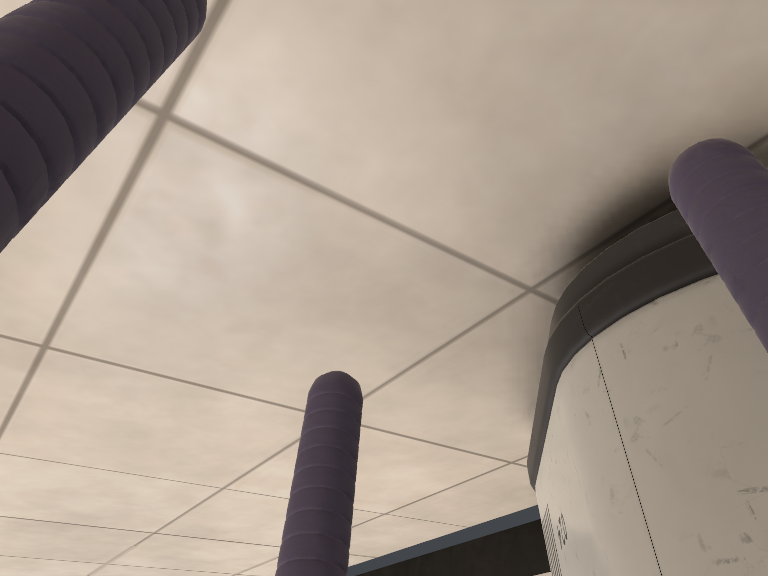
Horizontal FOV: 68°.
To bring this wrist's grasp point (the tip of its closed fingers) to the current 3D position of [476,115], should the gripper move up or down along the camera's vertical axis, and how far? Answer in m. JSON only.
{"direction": "up", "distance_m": 0.079}

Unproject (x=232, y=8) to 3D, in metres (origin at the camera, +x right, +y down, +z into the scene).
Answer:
(-0.072, -0.132, 0.270)

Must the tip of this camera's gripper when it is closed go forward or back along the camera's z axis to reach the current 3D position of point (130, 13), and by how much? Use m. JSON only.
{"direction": "back", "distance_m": 0.061}

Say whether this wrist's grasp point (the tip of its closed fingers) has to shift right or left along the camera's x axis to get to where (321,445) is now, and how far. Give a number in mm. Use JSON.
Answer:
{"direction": "left", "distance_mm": 22}

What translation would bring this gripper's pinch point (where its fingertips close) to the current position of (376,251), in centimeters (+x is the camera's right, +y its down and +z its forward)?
(-1.1, -0.7, 28.0)

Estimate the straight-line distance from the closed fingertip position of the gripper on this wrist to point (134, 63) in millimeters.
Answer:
74

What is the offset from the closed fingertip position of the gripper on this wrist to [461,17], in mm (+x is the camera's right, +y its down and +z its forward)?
(33, -112, 139)

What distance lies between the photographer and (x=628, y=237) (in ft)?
1.186

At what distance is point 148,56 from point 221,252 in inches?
13.46

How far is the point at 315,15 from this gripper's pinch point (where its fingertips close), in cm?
17.9

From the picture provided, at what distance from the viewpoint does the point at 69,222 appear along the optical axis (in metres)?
0.382

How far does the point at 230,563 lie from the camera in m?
1.278

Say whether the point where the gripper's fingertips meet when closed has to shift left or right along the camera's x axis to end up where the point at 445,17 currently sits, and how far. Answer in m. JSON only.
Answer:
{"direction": "right", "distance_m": 0.025}

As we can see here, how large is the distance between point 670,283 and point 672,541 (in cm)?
13.3

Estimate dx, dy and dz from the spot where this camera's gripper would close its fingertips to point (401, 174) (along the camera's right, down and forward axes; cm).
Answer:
(0.6, -5.2, 22.0)

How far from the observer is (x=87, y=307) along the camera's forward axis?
0.462 meters

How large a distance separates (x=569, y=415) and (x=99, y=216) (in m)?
0.337

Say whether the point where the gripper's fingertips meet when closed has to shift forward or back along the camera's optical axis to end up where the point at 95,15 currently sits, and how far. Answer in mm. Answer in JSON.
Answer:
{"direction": "back", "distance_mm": 66}

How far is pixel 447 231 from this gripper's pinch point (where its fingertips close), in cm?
26.9

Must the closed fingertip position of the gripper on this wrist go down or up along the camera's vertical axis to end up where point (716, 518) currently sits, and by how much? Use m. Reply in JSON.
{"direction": "down", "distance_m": 0.124}
